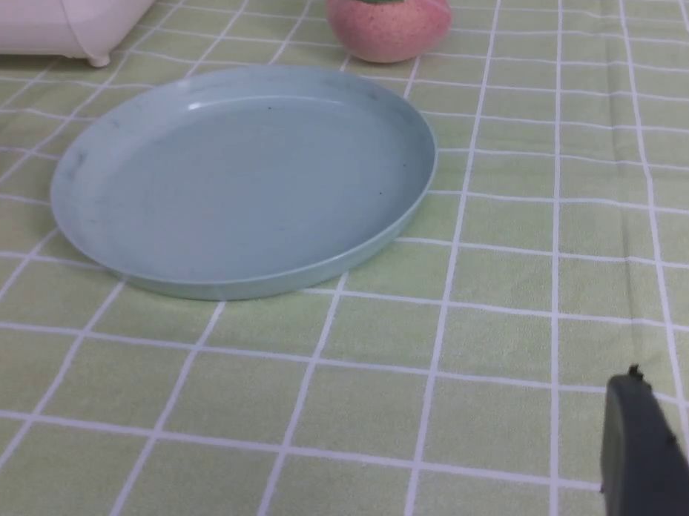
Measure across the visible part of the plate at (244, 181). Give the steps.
Real size ≈ 18.4 cm
Edge pixels: (52, 208), (436, 157)
Size in pixels = √((436 − 52)² + (208 − 157)²) = 387 px
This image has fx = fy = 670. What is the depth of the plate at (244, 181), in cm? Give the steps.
Depth = focal length × real size ÷ size in pixels = 670 × 18.4 ÷ 387 = 31.9 cm
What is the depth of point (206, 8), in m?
0.520
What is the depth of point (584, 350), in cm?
27.5
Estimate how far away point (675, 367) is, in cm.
26.9
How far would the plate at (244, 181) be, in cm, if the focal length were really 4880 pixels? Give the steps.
Depth = focal length × real size ÷ size in pixels = 4880 × 18.4 ÷ 387 = 232.0 cm
